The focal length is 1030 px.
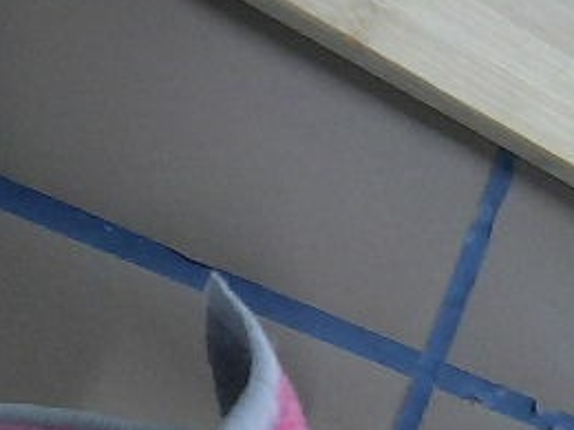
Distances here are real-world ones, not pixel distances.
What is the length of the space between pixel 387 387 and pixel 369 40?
0.371ft

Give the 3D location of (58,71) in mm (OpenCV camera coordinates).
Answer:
(-67, -42, 303)

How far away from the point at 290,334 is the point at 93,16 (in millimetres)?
115

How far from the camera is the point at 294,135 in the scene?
1.078 ft

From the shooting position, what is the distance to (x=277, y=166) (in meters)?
0.33

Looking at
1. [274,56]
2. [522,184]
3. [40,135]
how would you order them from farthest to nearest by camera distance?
[522,184]
[274,56]
[40,135]

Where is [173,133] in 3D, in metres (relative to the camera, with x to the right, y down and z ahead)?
(-0.035, -0.025, 0.315)

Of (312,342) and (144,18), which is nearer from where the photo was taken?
(144,18)

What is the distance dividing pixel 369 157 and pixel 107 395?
11.3 cm

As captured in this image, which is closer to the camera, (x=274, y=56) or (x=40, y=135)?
(x=40, y=135)

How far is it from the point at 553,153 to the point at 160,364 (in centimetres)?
14.5

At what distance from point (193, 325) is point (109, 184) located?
51mm

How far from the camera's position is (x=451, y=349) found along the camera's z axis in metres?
0.35

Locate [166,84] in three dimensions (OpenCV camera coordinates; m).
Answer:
(-0.036, -0.039, 0.314)

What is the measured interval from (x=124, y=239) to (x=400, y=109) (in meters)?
0.10

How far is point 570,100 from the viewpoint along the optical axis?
0.34 m

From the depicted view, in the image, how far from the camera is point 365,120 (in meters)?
0.34

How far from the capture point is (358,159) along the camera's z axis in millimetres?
336

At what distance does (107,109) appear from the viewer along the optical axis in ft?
1.01

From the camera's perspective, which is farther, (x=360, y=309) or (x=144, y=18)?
(x=360, y=309)

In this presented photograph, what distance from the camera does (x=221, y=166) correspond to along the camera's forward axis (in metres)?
0.32

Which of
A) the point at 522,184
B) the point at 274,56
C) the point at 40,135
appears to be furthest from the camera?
the point at 522,184

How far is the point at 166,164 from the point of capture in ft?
1.03
